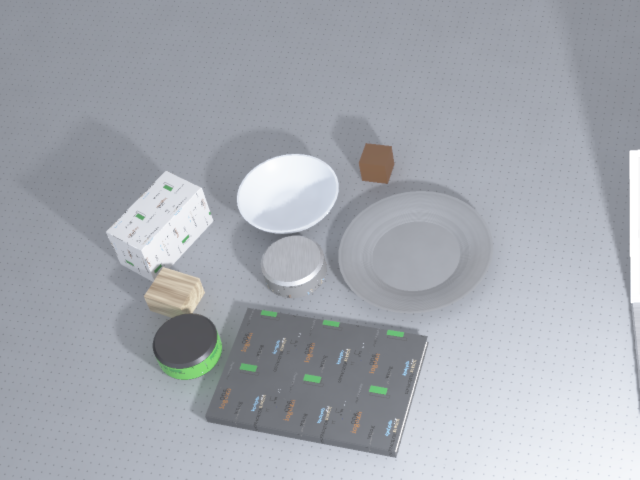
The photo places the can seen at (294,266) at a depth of 1.57 m.
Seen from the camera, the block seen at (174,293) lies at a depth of 1.58 m.
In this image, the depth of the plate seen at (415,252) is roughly 1.60 m.
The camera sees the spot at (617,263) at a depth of 1.54 m.
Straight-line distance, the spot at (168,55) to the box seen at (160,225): 0.43 m.
